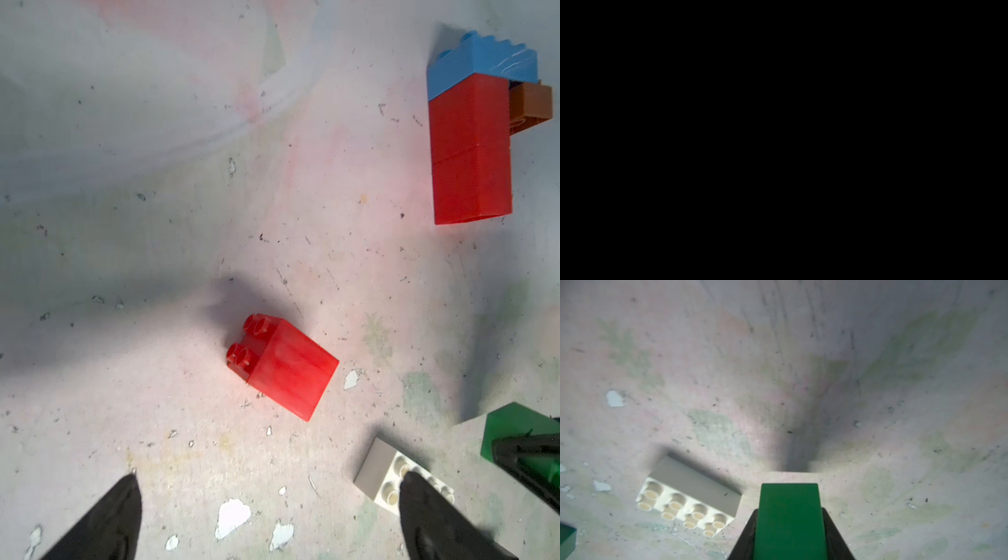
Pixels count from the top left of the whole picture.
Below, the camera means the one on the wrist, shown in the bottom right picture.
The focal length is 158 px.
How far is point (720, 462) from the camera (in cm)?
11.7
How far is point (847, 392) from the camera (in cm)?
8.7
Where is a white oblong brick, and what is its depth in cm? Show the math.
Location: (691, 498)
Edges: (647, 476), (732, 521)
Size in the image = √((732 - 647)² + (521 - 476)²) = 96 px
Real size ≈ 6.4 cm
Distance = focal length × real size / size in the image = 158 × 6.4 / 96 = 10.5 cm
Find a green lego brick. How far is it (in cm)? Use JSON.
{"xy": [788, 498], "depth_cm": 8.0}
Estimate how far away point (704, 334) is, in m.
0.076
